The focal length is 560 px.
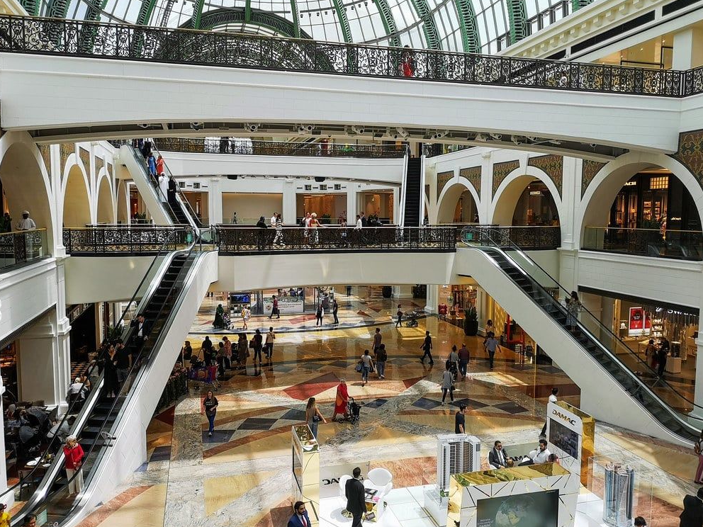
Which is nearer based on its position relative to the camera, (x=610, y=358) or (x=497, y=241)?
(x=610, y=358)

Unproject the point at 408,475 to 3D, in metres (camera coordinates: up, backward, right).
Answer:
(-3.94, -10.35, 1.06)

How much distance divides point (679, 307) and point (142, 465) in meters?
12.7

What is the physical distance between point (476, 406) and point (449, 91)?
795 cm

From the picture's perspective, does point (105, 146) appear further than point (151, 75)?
Yes

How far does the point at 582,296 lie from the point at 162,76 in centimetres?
1375

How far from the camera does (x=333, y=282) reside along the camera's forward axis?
16.8 meters

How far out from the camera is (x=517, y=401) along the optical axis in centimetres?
1495

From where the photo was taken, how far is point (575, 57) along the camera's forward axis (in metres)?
16.8

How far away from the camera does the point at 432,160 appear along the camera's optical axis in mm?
28096

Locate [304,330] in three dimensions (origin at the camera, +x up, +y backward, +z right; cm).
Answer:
(-291, -2422, -205)

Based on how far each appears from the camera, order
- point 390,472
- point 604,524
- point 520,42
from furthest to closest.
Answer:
point 520,42 > point 390,472 > point 604,524

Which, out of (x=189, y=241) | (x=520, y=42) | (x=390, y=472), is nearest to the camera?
(x=390, y=472)

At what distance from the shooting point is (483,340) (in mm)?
22909

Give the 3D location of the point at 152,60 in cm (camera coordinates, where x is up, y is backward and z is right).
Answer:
(389, -1068, -381)

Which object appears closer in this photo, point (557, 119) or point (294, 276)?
point (557, 119)

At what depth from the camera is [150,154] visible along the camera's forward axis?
69.2 feet

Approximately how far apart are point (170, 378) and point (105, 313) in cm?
945

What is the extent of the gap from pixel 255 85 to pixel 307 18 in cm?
2290

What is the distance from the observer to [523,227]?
58.5ft

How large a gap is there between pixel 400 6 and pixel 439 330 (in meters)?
16.1

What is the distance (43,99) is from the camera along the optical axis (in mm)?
10045

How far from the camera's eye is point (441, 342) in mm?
22198
